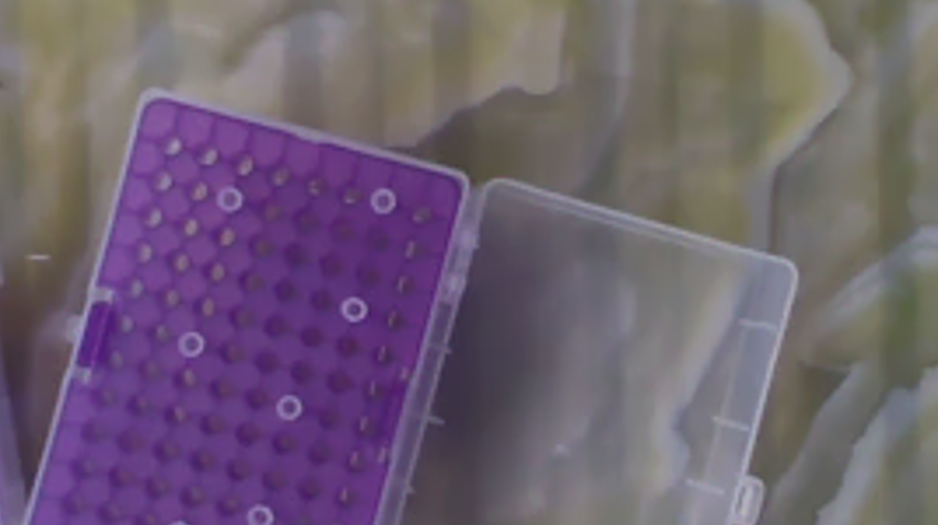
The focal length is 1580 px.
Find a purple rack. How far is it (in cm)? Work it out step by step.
Location: (267, 281)
Endpoints: (82, 332), (399, 418)
Apparent span = sqrt((399 - 82)^2 + (418 - 332)^2) = 328 px
Real span: about 7.9 cm
Depth = focal length * real span / apparent span = 1580 * 7.9 / 328 = 38.1 cm
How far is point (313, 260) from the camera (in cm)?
37.8
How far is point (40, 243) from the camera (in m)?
0.422
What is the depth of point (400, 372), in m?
0.378
